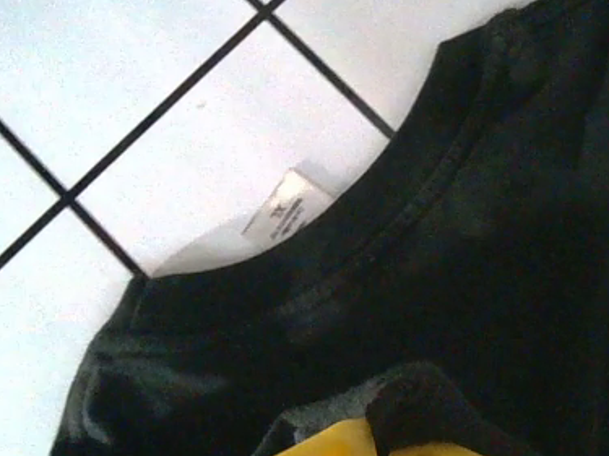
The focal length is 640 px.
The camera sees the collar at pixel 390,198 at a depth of 23 cm.
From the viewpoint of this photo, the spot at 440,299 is 22 cm away.
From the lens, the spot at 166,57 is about 25 cm away.
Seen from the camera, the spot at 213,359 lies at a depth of 22 cm.
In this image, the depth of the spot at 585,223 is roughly 22 cm.
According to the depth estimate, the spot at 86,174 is 24 cm from the camera.
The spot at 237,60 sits 24 cm from the camera.
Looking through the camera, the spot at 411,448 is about 8 cm away.
